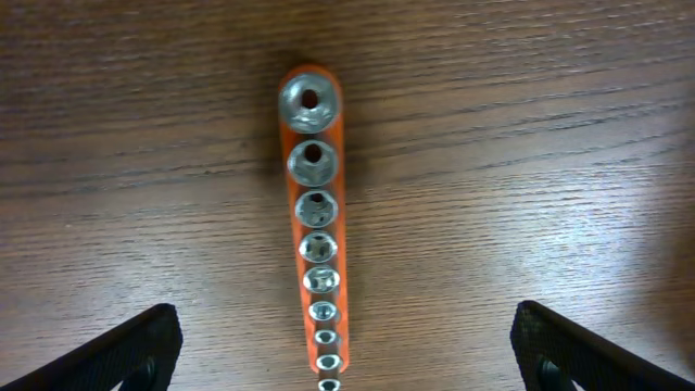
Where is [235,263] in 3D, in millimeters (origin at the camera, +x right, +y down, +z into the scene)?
(-44, 26, 135)

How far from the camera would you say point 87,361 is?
0.063m

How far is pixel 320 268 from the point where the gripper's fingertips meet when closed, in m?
0.023

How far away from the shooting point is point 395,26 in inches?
4.11

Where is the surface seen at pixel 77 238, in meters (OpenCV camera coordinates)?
(-0.099, 0.015, 0.127)

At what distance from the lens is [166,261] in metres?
0.133

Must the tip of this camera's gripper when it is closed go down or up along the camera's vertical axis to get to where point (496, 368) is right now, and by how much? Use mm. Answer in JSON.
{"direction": "down", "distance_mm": 49}

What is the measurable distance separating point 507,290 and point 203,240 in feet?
0.407

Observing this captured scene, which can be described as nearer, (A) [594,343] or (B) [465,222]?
(A) [594,343]

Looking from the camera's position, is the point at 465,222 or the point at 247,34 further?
the point at 465,222

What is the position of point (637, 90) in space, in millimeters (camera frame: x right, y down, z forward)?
(97, -35, 116)

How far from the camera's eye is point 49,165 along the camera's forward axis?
116 mm

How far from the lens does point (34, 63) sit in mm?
103

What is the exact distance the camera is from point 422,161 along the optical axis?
0.401 feet

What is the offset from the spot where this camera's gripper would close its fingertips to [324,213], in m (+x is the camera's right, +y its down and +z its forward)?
(-0.006, -0.029, 0.012)

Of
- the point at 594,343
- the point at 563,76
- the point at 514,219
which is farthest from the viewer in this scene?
the point at 514,219

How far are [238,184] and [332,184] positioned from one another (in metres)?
0.038

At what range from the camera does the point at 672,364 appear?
173 millimetres

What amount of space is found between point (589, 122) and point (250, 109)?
0.374 feet

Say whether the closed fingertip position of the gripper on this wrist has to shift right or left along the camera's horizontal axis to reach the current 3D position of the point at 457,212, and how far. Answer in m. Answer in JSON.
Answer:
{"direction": "right", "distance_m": 0.041}

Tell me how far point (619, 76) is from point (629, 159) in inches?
1.23

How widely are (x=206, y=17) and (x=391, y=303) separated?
122 millimetres

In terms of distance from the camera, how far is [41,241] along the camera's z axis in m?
0.127

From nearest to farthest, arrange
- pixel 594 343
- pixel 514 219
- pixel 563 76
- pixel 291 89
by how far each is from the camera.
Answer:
pixel 594 343 → pixel 291 89 → pixel 563 76 → pixel 514 219

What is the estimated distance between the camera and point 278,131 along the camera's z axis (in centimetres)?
11.5

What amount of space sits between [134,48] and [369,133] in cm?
7.5

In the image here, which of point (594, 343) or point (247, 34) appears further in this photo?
point (247, 34)
